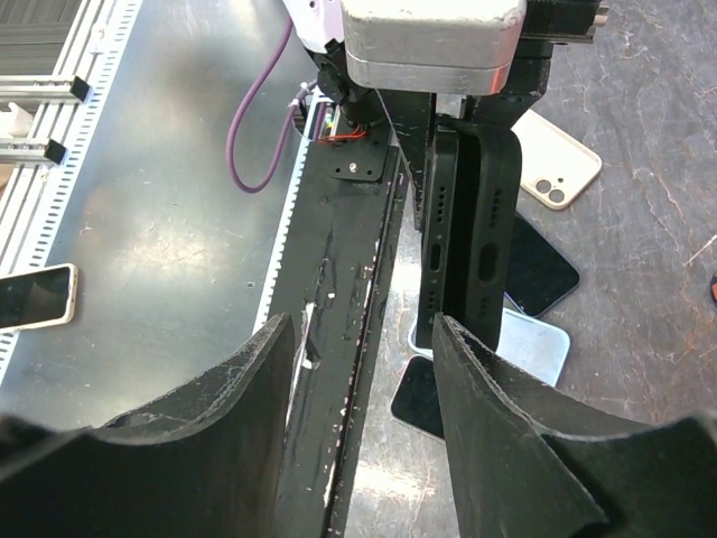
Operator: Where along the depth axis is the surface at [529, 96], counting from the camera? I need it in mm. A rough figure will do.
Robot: 164
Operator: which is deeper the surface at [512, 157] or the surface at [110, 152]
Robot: surface at [110, 152]
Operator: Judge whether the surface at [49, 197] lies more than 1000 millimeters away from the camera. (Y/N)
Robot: N.
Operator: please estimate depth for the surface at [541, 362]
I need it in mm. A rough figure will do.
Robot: 470
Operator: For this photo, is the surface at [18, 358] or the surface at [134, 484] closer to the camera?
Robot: surface at [134, 484]
